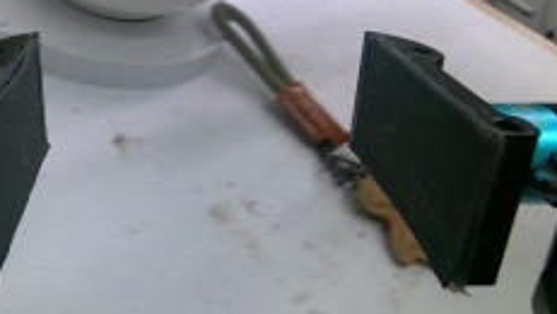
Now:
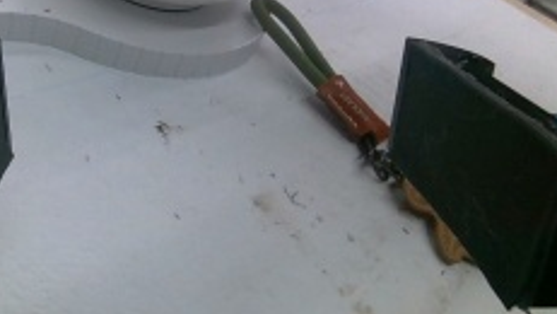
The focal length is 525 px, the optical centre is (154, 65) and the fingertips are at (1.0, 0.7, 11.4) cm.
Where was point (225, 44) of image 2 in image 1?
[185, 54]
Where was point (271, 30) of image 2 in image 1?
[231, 37]
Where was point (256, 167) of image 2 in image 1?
[214, 178]
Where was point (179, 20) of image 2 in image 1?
[138, 30]
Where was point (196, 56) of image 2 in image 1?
[155, 67]
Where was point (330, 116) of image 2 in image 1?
[288, 123]
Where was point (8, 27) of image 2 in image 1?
out of view
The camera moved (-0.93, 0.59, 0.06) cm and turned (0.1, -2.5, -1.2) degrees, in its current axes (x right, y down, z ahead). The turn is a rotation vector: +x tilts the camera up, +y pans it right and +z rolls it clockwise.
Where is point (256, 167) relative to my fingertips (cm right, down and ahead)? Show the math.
Match in image 1: (214, 178)
Lens distortion: small
Corrected for the turn = (214, 178) rotated by (-0.1, 2.5, 1.2) degrees = (235, 181)
Parallax in x = 235 - 256 = -21 px
Pixels from centre = 235 - 154 = 81 px
Depth = (focal length * move right - pixels from centre * move ahead) / parallax = (525 * (-0.93) - 81 * 0.06) / (-21) = (-488.25 - 4.86) / (-21) = -493.11 / (-21) = 23.5 cm
Right of the camera = (x - centre x) * depth / focal length = (256 - 154) * 23.5 / 525 = 4.6 cm
Down from the camera = (y - centre y) * depth / focal length = (167 - 65) * 23.5 / 525 = 4.6 cm
Offset = (right, down, depth) - fingertips = (4.6, 4.6, 23.5) - (1.0, 0.7, 11.4) = (3.6, 3.9, 12.1) cm
Between the fingers? no
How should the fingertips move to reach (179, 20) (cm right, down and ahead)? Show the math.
Match in image 1: (138, 30)
Lens distortion: small
Corrected for the turn = (138, 30) rotated by (-0.1, 2.5, 1.2) degrees = (162, 31)
Parallax in x = 162 - 179 = -17 px
Pixels from centre = 162 - 154 = 8 px
Depth = (focal length * move right - pixels from centre * move ahead) / parallax = (525 * (-0.93) - 8 * 0.06) / (-17) = (-488.25 - 0.48) / (-17) = -488.73 / (-17) = 28.7 cm
Right of the camera = (x - centre x) * depth / focal length = (179 - 154) * 28.7 / 525 = 1.4 cm
Down from the camera = (y - centre y) * depth / focal length = (20 - 65) * 28.7 / 525 = -2.5 cm
Offset = (right, down, depth) - fingertips = (1.4, -2.5, 28.7) - (1.0, 0.7, 11.4) = (0.4, -3.2, 17.3) cm
Between the fingers? no
